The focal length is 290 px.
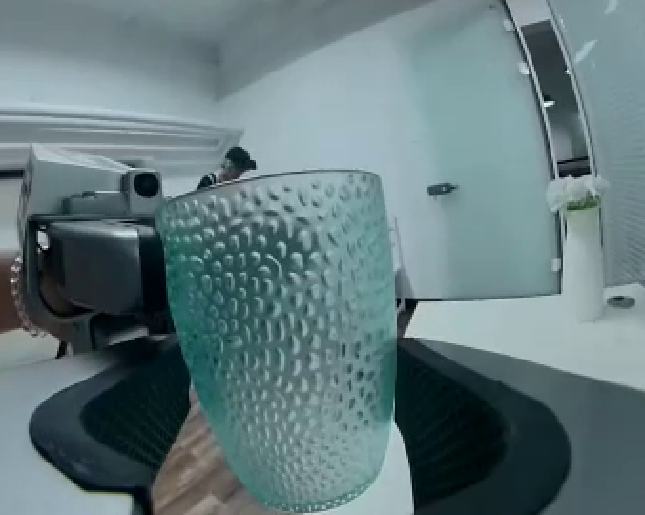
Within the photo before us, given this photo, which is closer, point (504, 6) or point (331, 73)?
point (504, 6)

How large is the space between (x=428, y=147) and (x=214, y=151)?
2.46 metres

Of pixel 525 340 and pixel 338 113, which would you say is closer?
pixel 525 340

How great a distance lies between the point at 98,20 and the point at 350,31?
2493mm

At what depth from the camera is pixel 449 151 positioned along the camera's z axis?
2.07 metres

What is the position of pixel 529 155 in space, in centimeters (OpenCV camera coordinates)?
(152.4, -67.0, 180.1)

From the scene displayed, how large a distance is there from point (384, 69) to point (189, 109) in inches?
85.47

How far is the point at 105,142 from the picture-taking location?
2069mm

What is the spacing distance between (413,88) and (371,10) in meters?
0.85

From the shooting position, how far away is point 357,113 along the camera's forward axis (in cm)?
232.7

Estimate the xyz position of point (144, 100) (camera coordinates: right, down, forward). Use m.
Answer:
(-1.808, -1.542, 2.303)

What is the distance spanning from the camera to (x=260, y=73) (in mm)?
2673

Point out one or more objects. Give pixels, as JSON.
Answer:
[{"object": "cup", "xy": [277, 348]}]

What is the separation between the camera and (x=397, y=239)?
2504 millimetres

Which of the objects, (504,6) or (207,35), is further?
(207,35)

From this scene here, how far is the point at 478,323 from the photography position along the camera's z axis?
0.72m

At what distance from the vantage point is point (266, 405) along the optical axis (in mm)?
77

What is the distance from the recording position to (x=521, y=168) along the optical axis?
185.9 centimetres
